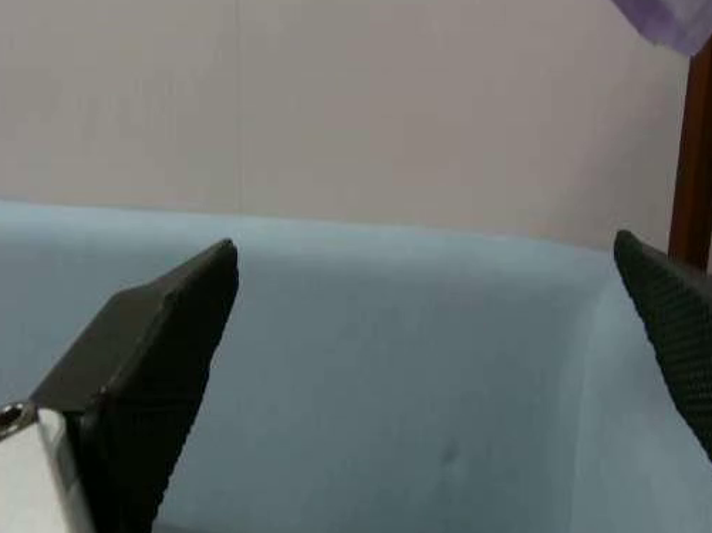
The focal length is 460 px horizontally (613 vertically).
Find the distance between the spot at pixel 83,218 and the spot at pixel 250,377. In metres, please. 0.36 metres
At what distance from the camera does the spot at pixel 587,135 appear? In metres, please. 0.66 metres
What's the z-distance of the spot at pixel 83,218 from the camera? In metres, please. 0.81 metres
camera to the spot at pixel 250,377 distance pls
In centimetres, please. 73 centimetres
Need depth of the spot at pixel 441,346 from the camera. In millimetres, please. 659 millimetres
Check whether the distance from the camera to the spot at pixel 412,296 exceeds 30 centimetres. yes
